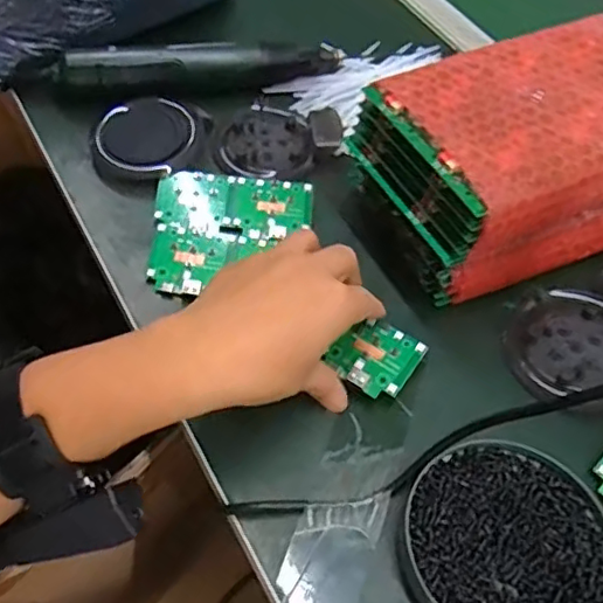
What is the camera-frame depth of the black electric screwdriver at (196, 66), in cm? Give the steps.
Opposite edges: (51, 69), (340, 62)
True size across the view ≈ 24.5 cm
Apparent size = √((340 − 51)² + (69 − 62)²) = 289 px
Focal length ≈ 660 px
Distance = focal length × true size ÷ apparent size = 660 × 24.5 ÷ 289 = 56.0 cm
